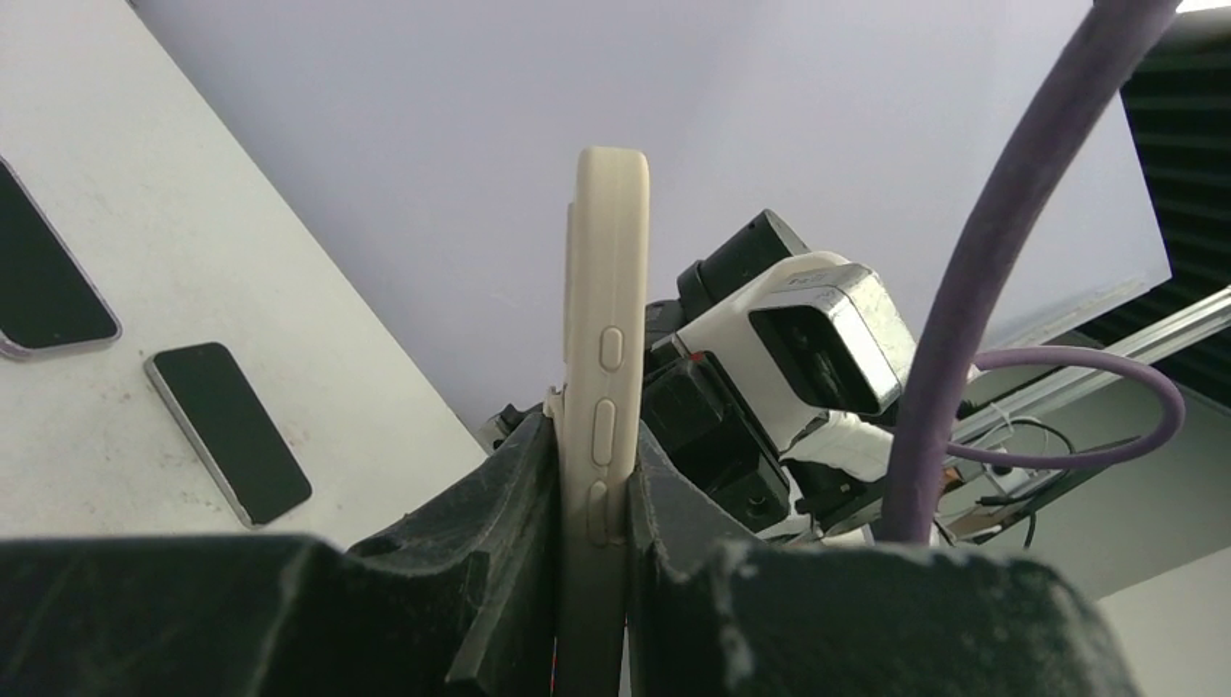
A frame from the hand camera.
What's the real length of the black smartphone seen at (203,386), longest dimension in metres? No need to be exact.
0.14 m
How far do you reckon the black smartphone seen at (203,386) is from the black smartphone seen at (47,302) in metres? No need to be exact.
0.11 m
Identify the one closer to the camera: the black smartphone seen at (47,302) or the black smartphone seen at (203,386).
The black smartphone seen at (47,302)
